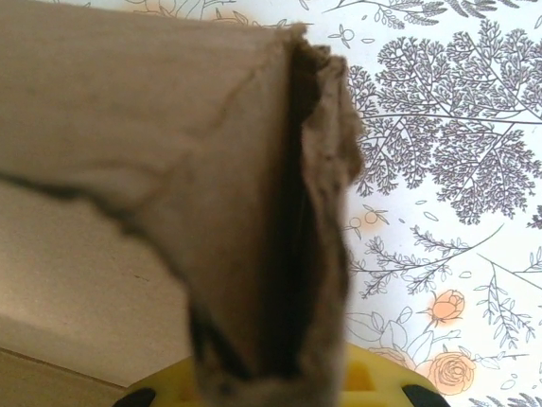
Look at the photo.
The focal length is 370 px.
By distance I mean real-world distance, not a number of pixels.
distance the spot at pixel (376, 192) to the spot at pixel (420, 327): 3.2 inches
measured distance the spot at pixel (449, 220) to the spot at pixel (302, 19): 5.3 inches
the spot at pixel (372, 307) depth from viewpoint: 8.0 inches
